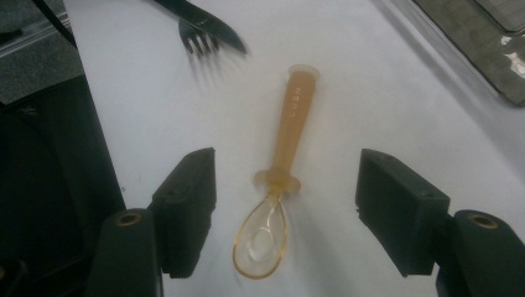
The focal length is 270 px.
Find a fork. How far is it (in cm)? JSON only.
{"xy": [193, 37], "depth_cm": 20.6}
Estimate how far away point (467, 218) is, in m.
0.07
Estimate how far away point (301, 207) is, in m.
0.16
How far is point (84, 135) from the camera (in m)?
0.24
